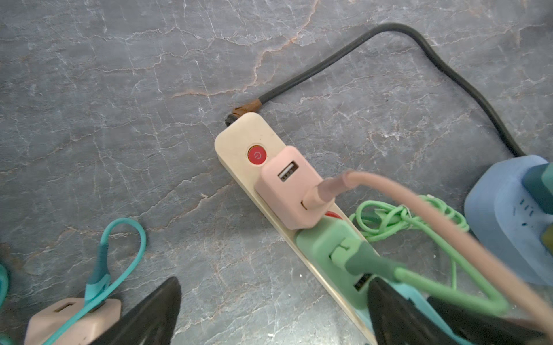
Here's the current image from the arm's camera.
1. Suppose the planner mirrors the frame horizontally. Which side, left or right, holds the blue rounded socket block at 503,215?
Left.
2. Judging by the camera image, is 'the gripper is not to the right of the blue rounded socket block at 503,215' true or false?
True.
